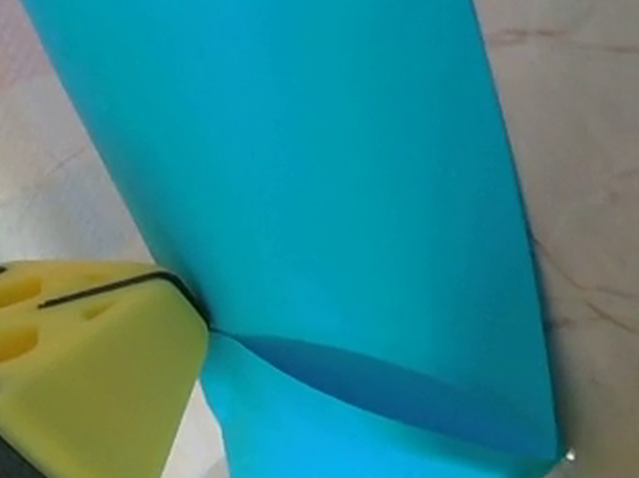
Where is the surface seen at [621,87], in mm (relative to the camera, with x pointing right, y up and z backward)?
(23, 12, -61)

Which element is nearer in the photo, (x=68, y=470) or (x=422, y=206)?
(x=422, y=206)

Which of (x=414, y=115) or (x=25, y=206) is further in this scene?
(x=25, y=206)

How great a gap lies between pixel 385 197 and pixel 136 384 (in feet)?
0.209

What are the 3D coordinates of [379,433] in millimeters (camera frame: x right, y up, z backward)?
(9, -28, -116)

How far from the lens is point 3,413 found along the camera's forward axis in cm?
11.6

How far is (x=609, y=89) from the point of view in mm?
61

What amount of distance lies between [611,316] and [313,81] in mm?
41

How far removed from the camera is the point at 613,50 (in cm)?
6.0

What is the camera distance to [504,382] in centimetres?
8.8

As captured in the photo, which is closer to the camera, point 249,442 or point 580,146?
point 580,146

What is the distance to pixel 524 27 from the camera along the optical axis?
65 mm

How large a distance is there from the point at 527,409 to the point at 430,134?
0.106 feet

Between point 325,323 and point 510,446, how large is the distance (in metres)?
0.032

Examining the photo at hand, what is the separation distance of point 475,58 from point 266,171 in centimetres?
4.3

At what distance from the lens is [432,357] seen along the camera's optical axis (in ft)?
0.317

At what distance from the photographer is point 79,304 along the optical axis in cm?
13.8

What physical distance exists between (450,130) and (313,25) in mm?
20

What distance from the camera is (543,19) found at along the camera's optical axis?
64mm

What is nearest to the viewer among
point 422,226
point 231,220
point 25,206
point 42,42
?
point 422,226

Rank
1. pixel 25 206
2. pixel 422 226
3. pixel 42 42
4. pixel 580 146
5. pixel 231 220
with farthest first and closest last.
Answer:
pixel 25 206
pixel 42 42
pixel 231 220
pixel 422 226
pixel 580 146

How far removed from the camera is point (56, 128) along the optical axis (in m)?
0.170

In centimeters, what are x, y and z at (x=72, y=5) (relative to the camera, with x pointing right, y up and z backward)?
(-3.9, 3.7, -13.3)
